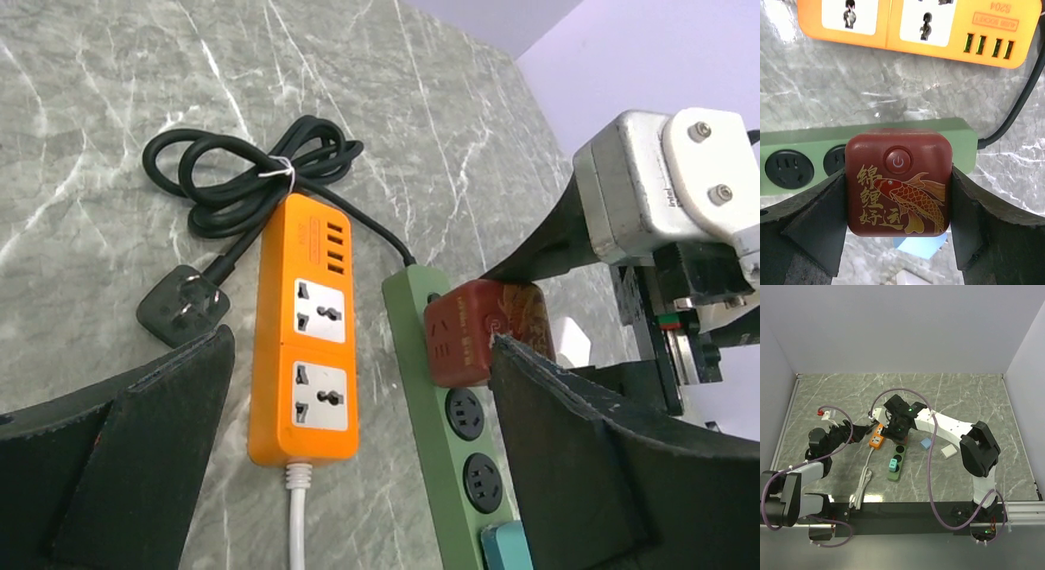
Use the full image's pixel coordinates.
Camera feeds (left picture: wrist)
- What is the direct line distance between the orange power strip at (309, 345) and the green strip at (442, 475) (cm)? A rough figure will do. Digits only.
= 13
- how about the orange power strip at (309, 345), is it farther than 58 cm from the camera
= no
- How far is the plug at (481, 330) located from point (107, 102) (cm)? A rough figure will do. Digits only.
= 25
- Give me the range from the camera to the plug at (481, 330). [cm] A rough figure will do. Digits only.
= 26
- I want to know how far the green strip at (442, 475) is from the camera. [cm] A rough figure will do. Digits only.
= 30
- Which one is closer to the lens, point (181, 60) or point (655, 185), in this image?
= point (655, 185)
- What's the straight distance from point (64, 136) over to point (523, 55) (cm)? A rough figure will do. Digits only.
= 83
